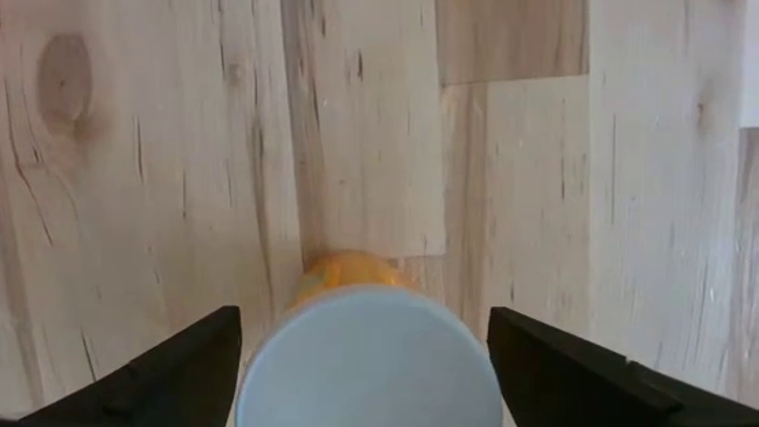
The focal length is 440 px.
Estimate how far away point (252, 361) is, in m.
0.07
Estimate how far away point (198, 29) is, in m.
0.13
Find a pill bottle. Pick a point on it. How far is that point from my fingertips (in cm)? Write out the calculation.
Where the fingertips would meet: pixel (372, 323), depth: about 10.9 cm
Pill bottle: pixel (361, 377), depth: about 7.1 cm
Ahead = object depth - fingertip depth = 7.1 - 10.9 = -3.8 cm
Right of the fingertips: about -0.5 cm
Down from the fingertips: about 0.2 cm
Total distance = sqrt(ahead^2 + right^2 + down^2) = sqrt((-3.8)^2 + (-0.5)^2 + 0.2^2) = 3.8 cm
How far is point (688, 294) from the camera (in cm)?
13.6
